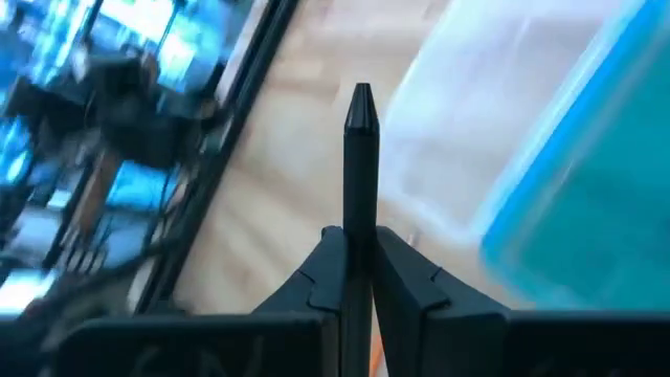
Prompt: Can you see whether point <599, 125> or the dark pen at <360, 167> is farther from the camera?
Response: point <599, 125>

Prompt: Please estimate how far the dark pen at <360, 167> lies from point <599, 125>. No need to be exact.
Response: 217 mm

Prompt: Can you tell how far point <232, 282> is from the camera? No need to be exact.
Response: 457 mm

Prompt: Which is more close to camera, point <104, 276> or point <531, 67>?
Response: point <531, 67>

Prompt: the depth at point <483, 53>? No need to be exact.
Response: 302 mm

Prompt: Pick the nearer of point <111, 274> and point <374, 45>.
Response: point <374, 45>

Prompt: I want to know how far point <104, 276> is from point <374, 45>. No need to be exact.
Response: 540 mm

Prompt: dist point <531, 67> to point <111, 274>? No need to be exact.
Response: 635 mm

